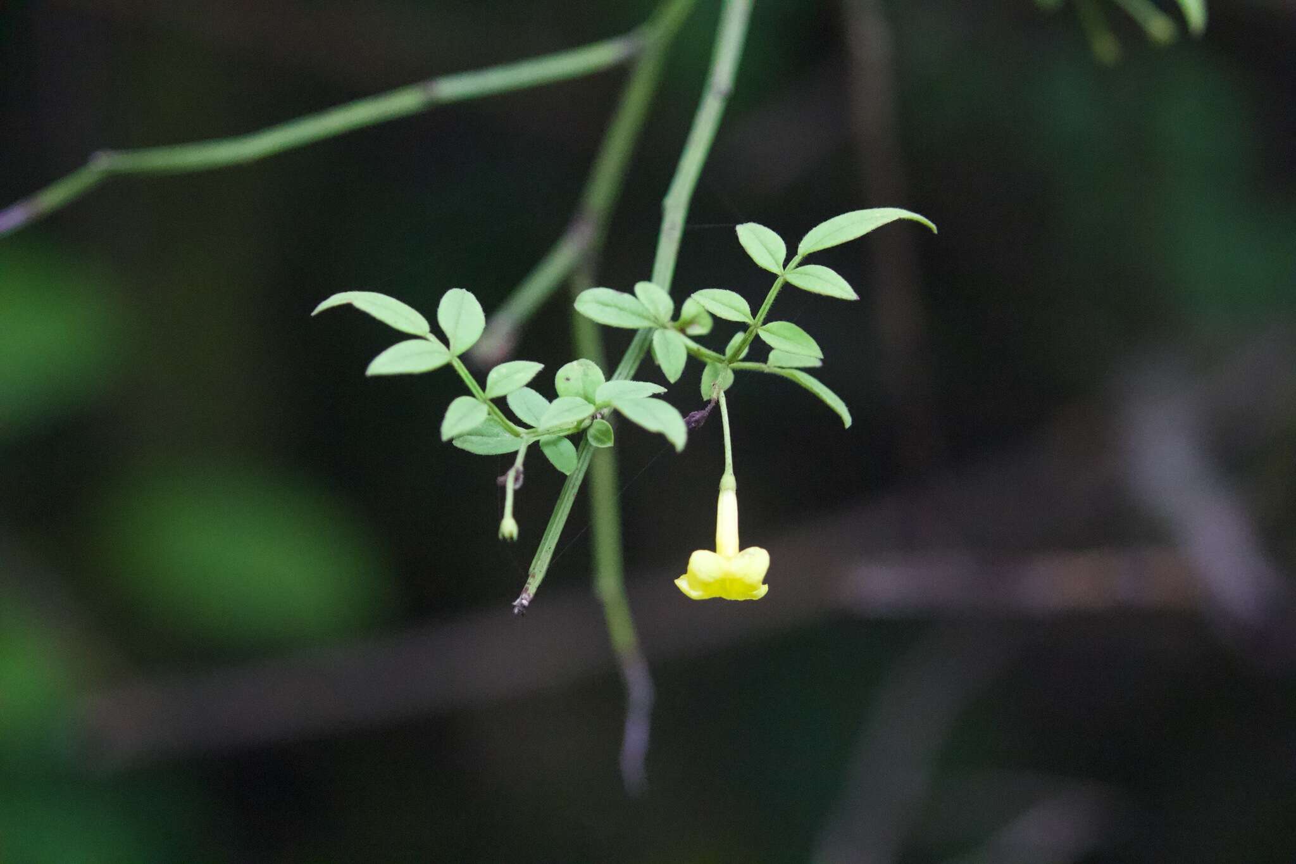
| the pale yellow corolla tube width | 1.1 centimetres. |
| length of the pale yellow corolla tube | 1.7 centimetres. |
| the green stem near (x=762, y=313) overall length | 1.9 centimetres. |
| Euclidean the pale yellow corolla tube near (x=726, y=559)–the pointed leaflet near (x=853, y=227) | 5.4 centimetres. |
